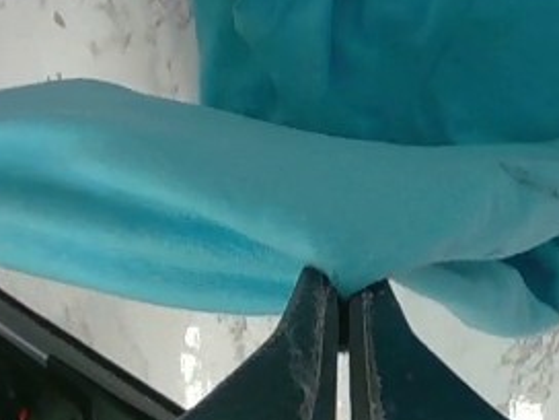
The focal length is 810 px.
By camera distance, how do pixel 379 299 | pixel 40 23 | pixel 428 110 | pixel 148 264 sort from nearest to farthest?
pixel 379 299 → pixel 148 264 → pixel 428 110 → pixel 40 23

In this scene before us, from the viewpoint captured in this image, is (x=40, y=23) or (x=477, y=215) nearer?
(x=477, y=215)

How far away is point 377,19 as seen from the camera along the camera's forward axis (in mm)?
300

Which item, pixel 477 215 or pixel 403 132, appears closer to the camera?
pixel 477 215

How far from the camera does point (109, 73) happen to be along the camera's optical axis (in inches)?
17.16

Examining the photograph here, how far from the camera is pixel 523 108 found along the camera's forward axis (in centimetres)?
27.2

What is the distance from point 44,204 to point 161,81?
0.586 ft

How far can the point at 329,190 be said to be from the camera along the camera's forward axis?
174mm

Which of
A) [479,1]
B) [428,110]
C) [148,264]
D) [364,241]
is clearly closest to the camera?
[364,241]

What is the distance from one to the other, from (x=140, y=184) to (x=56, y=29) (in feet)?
0.93

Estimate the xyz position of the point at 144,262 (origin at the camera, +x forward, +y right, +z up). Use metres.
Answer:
(0.210, -0.034, -0.013)

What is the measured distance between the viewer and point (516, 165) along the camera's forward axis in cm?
20.6

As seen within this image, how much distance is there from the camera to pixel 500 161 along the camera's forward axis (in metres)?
0.20

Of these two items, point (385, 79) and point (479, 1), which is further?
point (385, 79)

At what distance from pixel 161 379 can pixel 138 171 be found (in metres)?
0.32

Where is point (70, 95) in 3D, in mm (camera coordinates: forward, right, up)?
(255, -64, 36)

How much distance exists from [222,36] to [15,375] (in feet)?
1.20

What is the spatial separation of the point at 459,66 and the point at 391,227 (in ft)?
0.47

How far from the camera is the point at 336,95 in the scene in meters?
0.31

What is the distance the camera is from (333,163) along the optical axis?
187 millimetres

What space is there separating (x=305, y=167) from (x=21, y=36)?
0.35 m

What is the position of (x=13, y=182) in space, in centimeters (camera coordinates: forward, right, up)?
(25.4, -8.1, 0.9)

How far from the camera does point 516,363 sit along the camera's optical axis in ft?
1.05
